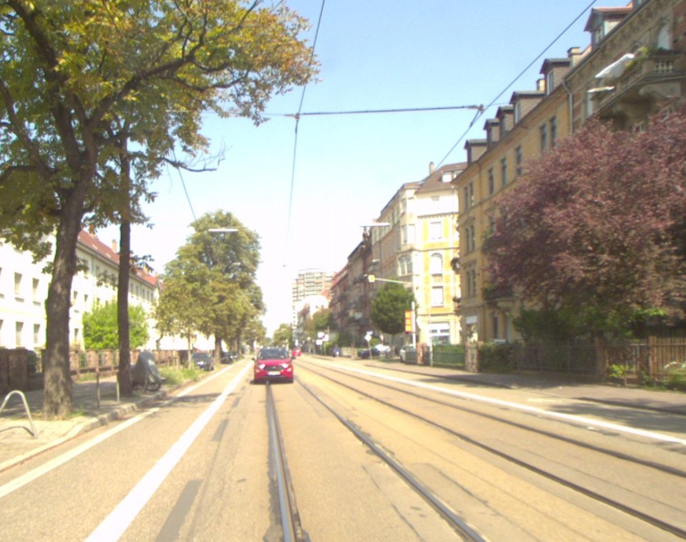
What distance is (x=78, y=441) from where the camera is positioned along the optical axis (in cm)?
1003

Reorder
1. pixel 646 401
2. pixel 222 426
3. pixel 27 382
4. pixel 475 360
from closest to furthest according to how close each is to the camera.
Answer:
pixel 222 426
pixel 646 401
pixel 27 382
pixel 475 360

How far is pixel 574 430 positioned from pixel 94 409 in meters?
11.6

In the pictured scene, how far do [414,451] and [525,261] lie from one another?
50.4 feet

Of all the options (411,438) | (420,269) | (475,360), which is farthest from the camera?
(420,269)

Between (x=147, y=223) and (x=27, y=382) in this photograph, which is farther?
(x=27, y=382)

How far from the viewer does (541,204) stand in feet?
72.5

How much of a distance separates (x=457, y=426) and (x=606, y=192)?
11.3m

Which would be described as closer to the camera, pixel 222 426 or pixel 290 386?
pixel 222 426

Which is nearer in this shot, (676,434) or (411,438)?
(411,438)

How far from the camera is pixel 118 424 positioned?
490 inches

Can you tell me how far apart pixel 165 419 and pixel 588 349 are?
660 inches

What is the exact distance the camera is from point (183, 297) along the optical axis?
99.2ft

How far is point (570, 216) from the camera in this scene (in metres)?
18.9

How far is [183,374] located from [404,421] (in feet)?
66.9

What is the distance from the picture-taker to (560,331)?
23.1m

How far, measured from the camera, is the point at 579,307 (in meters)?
20.5

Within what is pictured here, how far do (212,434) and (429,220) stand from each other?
61.8 meters

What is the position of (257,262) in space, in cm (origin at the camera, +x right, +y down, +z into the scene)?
(-914, -76, 5817)

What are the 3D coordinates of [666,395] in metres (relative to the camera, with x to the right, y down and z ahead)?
(7.90, 3.24, 15.62)

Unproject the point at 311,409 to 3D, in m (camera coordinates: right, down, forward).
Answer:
(-0.80, 3.25, 13.04)

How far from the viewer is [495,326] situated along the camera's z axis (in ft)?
149

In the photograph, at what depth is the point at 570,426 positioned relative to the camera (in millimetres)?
10741
